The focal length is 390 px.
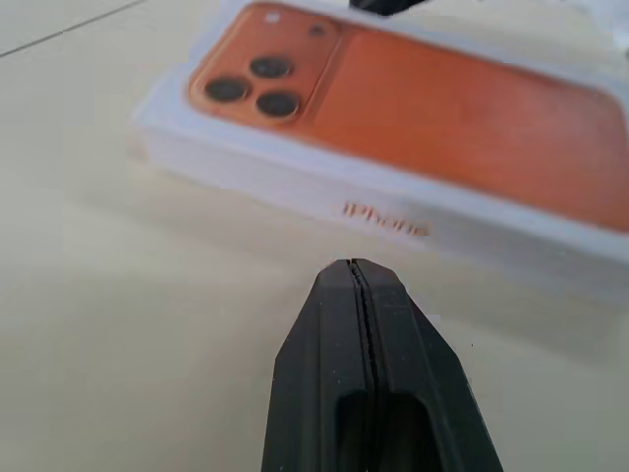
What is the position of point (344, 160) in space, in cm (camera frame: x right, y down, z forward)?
(1.0, -2.5, 12.4)

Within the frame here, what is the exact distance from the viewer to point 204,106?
13.5 centimetres

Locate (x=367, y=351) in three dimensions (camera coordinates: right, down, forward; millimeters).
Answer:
(8, 18, 61)

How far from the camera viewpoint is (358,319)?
6.7 centimetres

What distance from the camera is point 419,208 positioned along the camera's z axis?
0.118 m

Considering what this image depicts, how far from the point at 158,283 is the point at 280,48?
4.06 inches

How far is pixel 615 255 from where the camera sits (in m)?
0.111

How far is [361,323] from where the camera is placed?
6.6 cm

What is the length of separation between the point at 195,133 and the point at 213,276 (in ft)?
0.161

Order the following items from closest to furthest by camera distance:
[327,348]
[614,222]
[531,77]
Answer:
[327,348]
[614,222]
[531,77]

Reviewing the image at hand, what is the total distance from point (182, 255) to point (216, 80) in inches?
2.62

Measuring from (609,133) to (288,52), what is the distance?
0.125 meters

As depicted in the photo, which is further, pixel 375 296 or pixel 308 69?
pixel 308 69

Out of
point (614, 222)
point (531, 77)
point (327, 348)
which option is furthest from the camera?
point (531, 77)

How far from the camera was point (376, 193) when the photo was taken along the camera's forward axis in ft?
0.392

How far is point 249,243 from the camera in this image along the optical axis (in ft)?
0.422

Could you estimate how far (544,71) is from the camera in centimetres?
16.3

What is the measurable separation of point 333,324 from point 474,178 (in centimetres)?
7.8

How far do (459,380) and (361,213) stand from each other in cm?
7.6

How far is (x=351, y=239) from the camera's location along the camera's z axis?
0.440ft

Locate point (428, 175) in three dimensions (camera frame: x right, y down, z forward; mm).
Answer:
(35, -19, 119)

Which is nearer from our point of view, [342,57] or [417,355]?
[417,355]

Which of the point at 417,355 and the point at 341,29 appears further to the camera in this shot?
the point at 341,29
